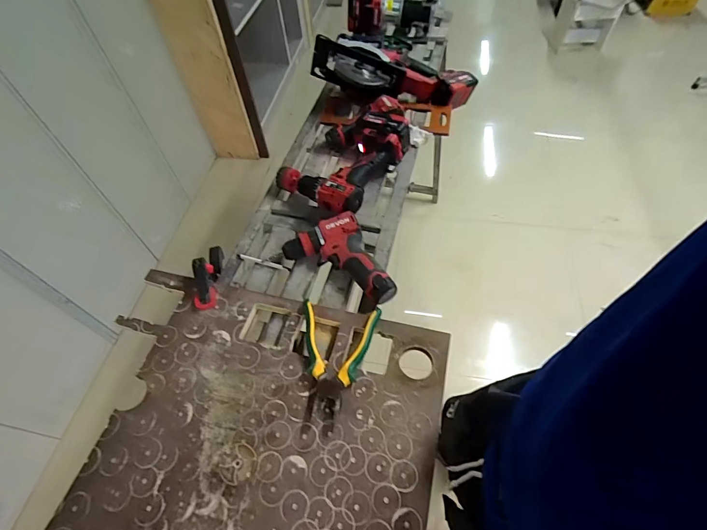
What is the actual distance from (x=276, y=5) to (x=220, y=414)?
2.29m

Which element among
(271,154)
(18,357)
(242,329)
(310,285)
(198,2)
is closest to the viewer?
(242,329)

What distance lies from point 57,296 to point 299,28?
2.04 meters

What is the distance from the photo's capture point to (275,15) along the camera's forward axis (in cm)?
212.9

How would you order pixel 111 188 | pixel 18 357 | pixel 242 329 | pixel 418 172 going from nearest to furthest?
pixel 242 329 → pixel 18 357 → pixel 111 188 → pixel 418 172

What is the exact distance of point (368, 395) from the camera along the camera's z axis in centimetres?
53.6

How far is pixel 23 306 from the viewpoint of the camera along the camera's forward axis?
4.138 ft

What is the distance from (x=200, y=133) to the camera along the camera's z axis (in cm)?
180.1

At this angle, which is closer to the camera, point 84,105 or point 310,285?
point 310,285

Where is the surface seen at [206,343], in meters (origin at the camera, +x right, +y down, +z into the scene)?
(-0.233, 0.125, 0.589)

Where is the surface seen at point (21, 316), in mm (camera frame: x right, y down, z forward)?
(-1127, 174, 1258)

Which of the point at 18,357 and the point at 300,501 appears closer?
the point at 300,501

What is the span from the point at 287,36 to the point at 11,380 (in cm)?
224.1

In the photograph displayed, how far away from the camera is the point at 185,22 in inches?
56.99

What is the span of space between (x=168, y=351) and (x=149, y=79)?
1341 millimetres

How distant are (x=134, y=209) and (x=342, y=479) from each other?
161.7 centimetres

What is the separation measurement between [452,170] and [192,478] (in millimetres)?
1794

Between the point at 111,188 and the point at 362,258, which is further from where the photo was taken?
the point at 111,188

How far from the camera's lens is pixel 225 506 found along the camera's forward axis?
46.4cm

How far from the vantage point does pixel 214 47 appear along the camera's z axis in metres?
1.54

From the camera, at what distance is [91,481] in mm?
484

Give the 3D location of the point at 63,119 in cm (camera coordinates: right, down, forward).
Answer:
(-107.6, -53.9, 137.8)

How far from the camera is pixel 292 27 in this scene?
2.31 meters
